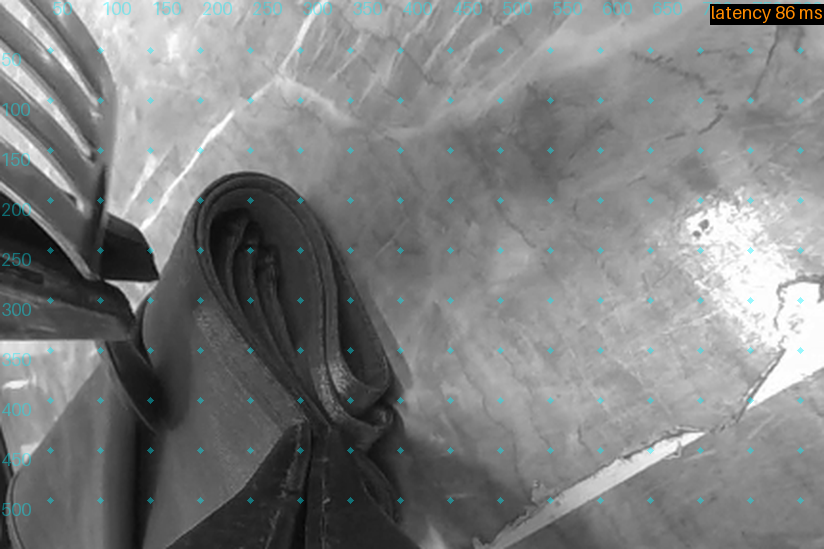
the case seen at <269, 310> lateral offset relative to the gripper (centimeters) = left 1.0
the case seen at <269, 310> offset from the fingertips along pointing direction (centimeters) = 3.2
